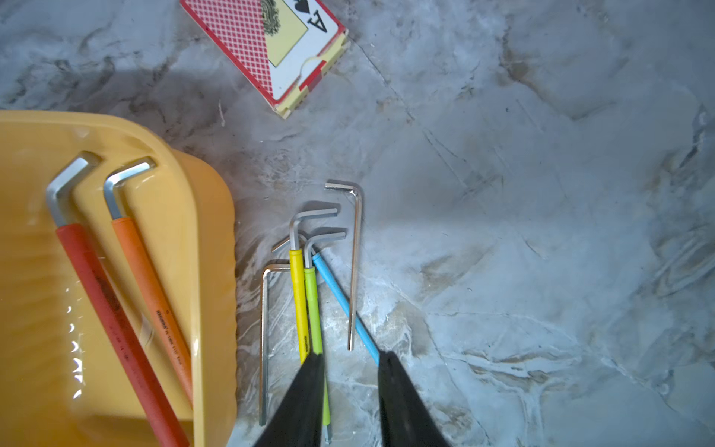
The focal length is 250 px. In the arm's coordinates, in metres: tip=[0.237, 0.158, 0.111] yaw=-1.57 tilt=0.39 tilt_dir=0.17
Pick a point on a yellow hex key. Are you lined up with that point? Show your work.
Yellow hex key: pixel (299, 301)
Going straight down, the gripper lands at: (363, 282)
Offset right in the picture ≈ -0.046 m
Offset up in the picture ≈ -0.011 m
Picture right, in the arm's axes = (cos(yaw), sin(yaw)) = (cos(-1.57), sin(-1.57)) = (0.001, -1.000)
Picture up, in the arm's axes = (-sin(yaw), cos(yaw)) = (1.000, 0.001)
Move = offset right * picture right + offset up * picture up = -0.046 * (0.001, -1.000) + (-0.011) * (1.000, 0.001) = (-0.011, 0.046) m
New position = tip + move = (0.237, 0.158) + (-0.011, 0.046) = (0.226, 0.204) m
Distance to move = sqrt((-0.011)^2 + 0.046^2) = 0.047 m
Lined up (within 0.02 m)? 0.047 >= 0.02, so no
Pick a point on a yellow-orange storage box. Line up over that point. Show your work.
Yellow-orange storage box: pixel (201, 232)
Going straight down, the gripper lands at: (363, 282)
Offset right in the picture ≈ -0.085 m
Offset up in the picture ≈ 0.042 m
Picture right, in the arm's axes = (cos(yaw), sin(yaw)) = (cos(-1.57), sin(-1.57)) = (0.001, -1.000)
Picture up, in the arm's axes = (-sin(yaw), cos(yaw)) = (1.000, 0.001)
Move = offset right * picture right + offset up * picture up = -0.085 * (0.001, -1.000) + 0.042 * (1.000, 0.001) = (0.042, 0.085) m
New position = tip + move = (0.237, 0.158) + (0.042, 0.085) = (0.279, 0.243) m
Distance to move = sqrt(0.042^2 + 0.085^2) = 0.095 m
Lined up before moving (within 0.02 m)? 0.095 >= 0.02, so no
